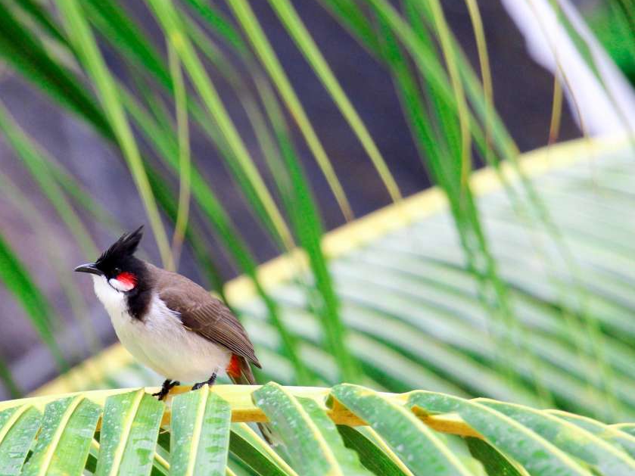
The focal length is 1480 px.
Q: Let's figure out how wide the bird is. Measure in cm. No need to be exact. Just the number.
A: 6
